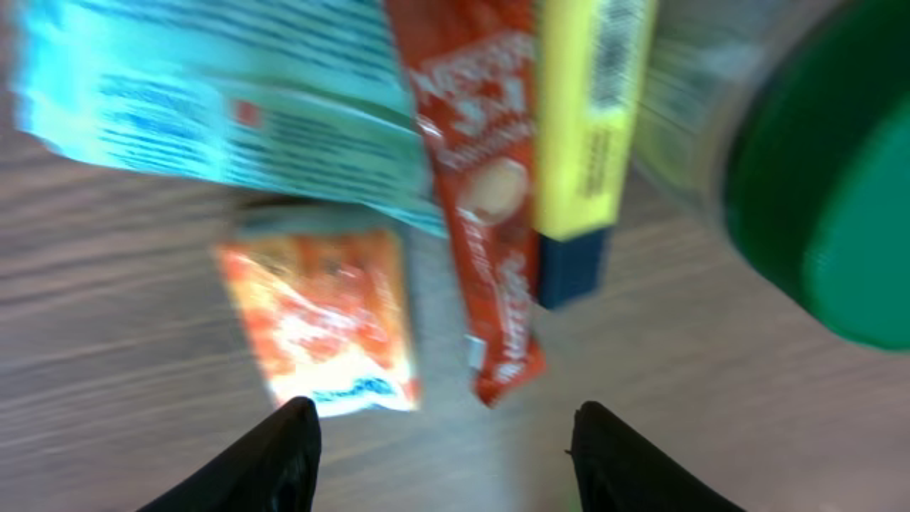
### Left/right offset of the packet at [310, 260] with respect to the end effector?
40mm left

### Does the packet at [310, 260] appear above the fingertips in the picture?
Yes

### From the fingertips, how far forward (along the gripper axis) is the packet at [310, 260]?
Approximately 46mm

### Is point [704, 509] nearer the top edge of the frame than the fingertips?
No

